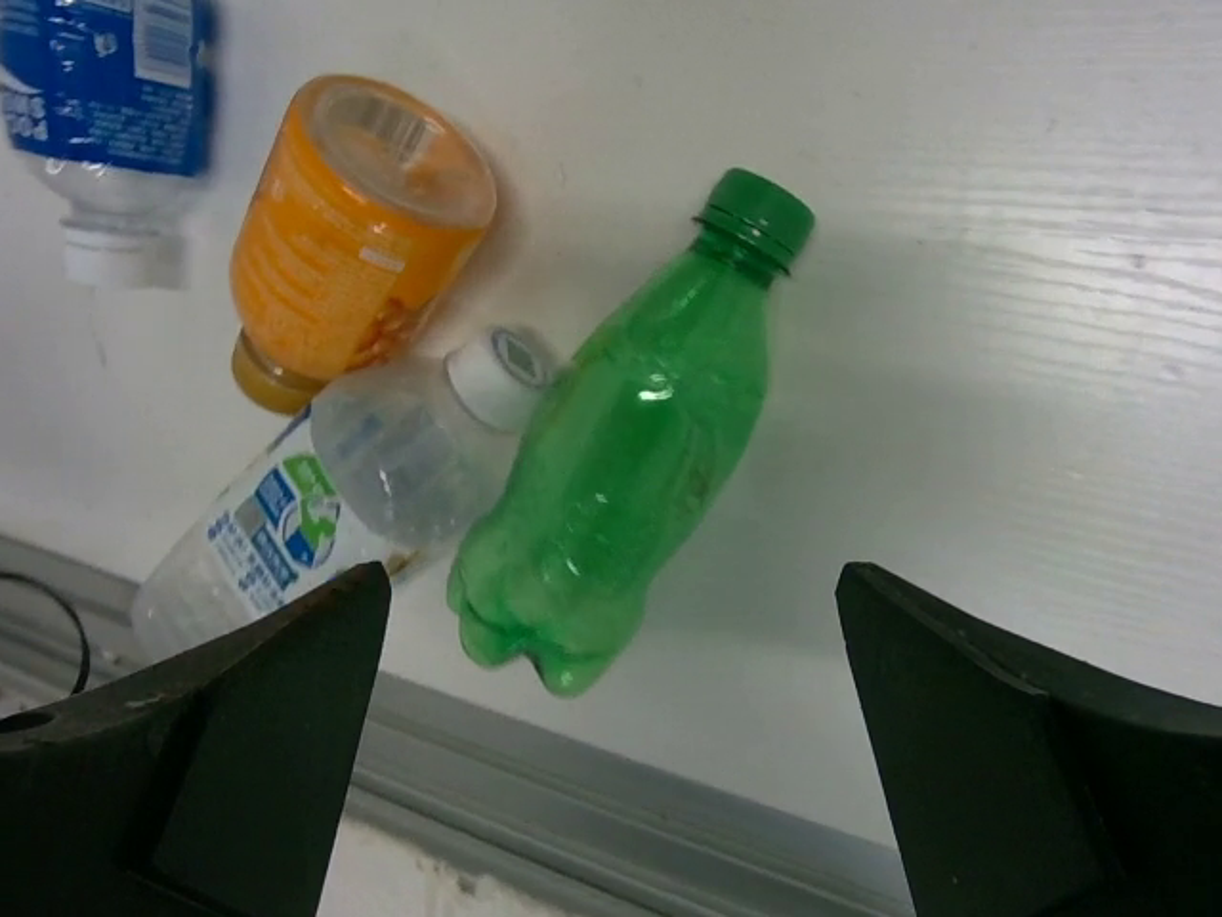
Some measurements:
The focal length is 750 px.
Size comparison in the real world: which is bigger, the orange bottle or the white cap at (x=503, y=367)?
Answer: The orange bottle.
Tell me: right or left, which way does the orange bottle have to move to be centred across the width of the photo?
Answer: Right.
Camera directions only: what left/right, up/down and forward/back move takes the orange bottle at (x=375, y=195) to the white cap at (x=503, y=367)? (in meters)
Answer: Right: 0.031 meters / down: 0.043 meters / forward: 0.023 meters.
